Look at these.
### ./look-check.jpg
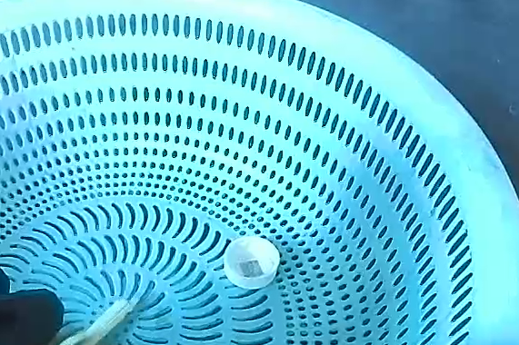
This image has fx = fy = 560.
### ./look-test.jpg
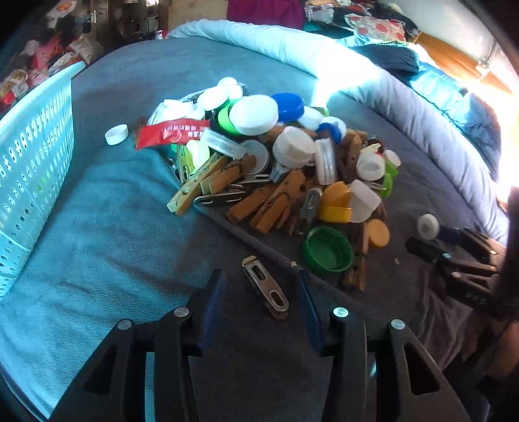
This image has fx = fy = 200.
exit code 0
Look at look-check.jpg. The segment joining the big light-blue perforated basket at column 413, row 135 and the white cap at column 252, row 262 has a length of four inches.
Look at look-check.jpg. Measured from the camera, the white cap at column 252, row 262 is twelve inches away.
